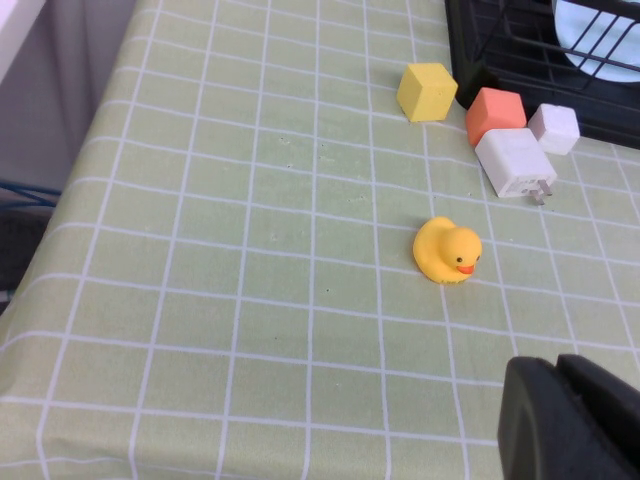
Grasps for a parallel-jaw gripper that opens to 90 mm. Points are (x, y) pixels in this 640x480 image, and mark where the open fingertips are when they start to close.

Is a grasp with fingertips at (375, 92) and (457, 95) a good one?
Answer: Yes

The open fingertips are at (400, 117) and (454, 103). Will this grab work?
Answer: Yes

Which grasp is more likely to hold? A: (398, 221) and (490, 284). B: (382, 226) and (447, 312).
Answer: A

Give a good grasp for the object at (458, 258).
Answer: [[409, 216], [473, 299]]

